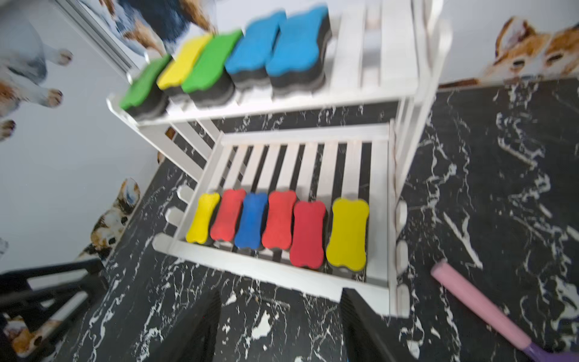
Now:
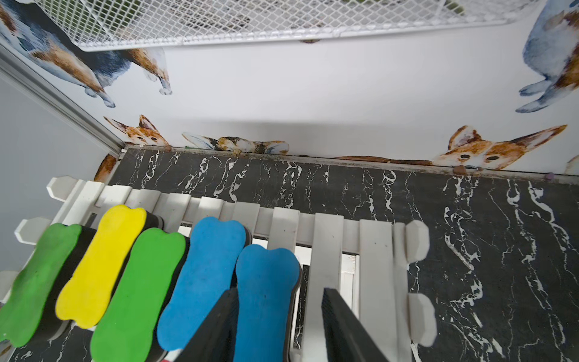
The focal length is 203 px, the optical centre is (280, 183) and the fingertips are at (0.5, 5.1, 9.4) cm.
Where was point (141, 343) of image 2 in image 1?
[215, 73]
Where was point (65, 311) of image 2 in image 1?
[165, 82]
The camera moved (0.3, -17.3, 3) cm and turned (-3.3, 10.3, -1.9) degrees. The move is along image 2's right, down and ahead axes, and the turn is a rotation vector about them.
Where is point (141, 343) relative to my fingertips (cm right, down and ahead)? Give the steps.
Match in image 1: (215, 73)
Lens distortion: small
Without the rotation = (215, 73) rotated by (3.3, -10.3, 1.9) degrees = (173, 45)
Disparity in y = 45 - 343 = -298 px
Pixels from centre = 45 - 183 = -138 px
Depth = (focal length * move down - pixels from centre * move ahead) / disparity = (203 * (-17.3) - (-138) * 3) / (-298) = (-3511.9 - (-414)) / (-298) = -3097.9 / (-298) = 10.4 cm
Right of the camera ≈ -7.2 cm
Down from the camera ≈ 7.7 cm
From the fingertips = (right, down, depth) - fingertips = (-7.2, 7.7, 10.4) - (0.5, 5.1, 9.4) = (-7.7, 2.6, 1.0) cm
Is that point where the fingertips would close? no
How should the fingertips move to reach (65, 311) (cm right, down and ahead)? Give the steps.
Match in image 1: (165, 82)
Lens distortion: small
Without the rotation = (165, 82) rotated by (3.3, -10.3, 1.9) degrees = (110, 47)
Disparity in y = 47 - 311 = -264 px
Pixels from centre = 47 - 183 = -136 px
Depth = (focal length * move down - pixels from centre * move ahead) / disparity = (203 * (-17.3) - (-136) * 3) / (-264) = (-3511.9 - (-408)) / (-264) = -3103.9 / (-264) = 11.8 cm
Right of the camera ≈ -12.5 cm
Down from the camera ≈ 7.0 cm
From the fingertips = (right, down, depth) - fingertips = (-12.5, 7.0, 11.8) - (0.5, 5.1, 9.4) = (-13.0, 1.9, 2.4) cm
Is that point where the fingertips would close? no
